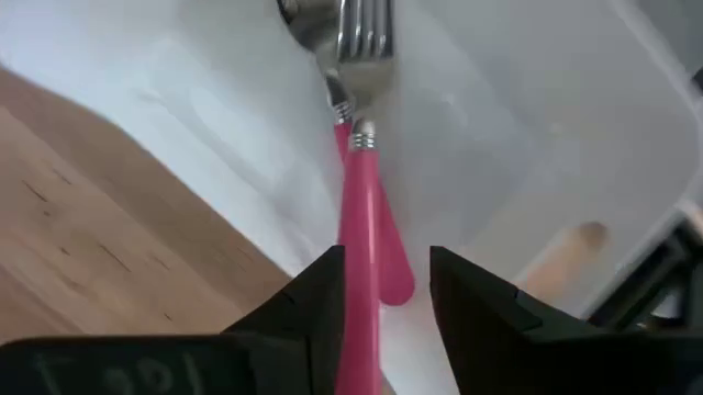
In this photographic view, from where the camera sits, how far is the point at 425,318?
0.201m

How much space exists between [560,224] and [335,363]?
172 millimetres

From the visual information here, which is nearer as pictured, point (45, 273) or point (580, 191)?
point (45, 273)

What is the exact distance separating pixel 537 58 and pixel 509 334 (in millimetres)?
178

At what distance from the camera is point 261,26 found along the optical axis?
0.568ft

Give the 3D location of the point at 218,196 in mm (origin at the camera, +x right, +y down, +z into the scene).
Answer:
(-70, -1, 180)

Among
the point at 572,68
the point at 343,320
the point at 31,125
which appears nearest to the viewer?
the point at 343,320

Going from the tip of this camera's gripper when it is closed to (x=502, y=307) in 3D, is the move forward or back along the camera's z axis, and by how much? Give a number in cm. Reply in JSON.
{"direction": "back", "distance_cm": 4.2}

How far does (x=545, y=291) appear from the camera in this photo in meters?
0.208

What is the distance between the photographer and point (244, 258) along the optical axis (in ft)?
0.607

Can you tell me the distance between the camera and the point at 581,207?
0.204m

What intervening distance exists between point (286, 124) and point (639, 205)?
0.209m

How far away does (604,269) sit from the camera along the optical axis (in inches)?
8.30

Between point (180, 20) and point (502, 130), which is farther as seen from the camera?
point (502, 130)

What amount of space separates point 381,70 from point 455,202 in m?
0.080

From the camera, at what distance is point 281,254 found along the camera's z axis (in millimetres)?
187

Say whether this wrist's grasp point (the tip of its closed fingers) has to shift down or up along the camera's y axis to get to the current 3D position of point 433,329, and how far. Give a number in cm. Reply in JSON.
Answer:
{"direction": "down", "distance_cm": 5.6}

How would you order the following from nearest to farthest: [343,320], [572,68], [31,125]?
1. [343,320]
2. [31,125]
3. [572,68]

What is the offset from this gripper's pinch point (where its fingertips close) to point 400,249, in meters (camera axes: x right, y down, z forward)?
(0.012, 0.008, 0.080)

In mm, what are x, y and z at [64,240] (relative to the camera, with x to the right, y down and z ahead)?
(-143, 21, 172)

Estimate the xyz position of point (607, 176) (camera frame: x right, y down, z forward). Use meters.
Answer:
(0.145, -0.013, 0.204)

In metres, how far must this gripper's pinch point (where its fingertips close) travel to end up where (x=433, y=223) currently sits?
0.091

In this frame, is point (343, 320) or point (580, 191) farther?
point (580, 191)

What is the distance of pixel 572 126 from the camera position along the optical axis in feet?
0.649

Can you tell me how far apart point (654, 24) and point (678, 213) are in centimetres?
11.1

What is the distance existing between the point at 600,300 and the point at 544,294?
36 millimetres

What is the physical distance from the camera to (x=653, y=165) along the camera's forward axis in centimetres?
20.7
